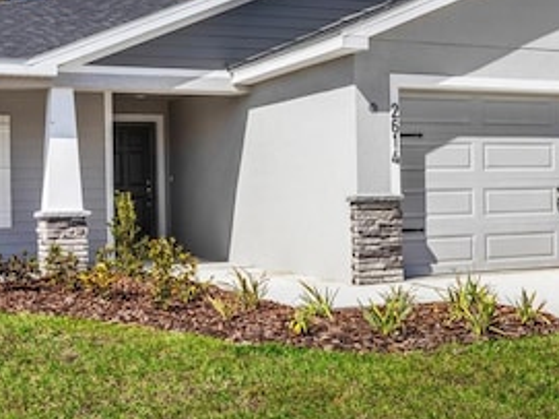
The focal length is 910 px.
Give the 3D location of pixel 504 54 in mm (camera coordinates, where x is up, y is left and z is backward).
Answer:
(1980, -2875, -11636)

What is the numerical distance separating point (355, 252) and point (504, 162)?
2.55 m

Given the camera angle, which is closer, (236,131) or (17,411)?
(17,411)

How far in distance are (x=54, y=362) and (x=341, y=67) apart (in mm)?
5557

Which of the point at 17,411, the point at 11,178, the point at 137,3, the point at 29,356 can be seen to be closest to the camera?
the point at 17,411

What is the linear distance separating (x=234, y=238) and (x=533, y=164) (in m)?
4.55

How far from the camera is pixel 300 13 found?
14.0m

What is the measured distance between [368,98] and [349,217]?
142 cm

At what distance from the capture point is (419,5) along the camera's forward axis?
1088cm

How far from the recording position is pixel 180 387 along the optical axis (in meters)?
6.07

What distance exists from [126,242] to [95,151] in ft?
7.81

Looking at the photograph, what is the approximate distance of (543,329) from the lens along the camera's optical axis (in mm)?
7724

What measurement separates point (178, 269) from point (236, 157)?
81.6 inches

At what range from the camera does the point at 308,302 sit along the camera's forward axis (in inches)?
341

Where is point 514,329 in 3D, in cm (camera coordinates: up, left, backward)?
(-101, -198, -769)

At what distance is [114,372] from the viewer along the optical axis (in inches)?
255

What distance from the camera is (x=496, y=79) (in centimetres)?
1156

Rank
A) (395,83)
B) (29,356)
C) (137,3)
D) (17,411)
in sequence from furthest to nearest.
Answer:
1. (137,3)
2. (395,83)
3. (29,356)
4. (17,411)

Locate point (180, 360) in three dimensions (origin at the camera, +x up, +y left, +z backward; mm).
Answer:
(-1105, 727, -6751)

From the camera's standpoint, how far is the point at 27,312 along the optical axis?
29.1 ft

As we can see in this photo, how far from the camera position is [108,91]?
42.7ft

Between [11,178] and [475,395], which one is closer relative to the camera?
[475,395]

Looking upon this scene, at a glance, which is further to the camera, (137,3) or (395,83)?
(137,3)
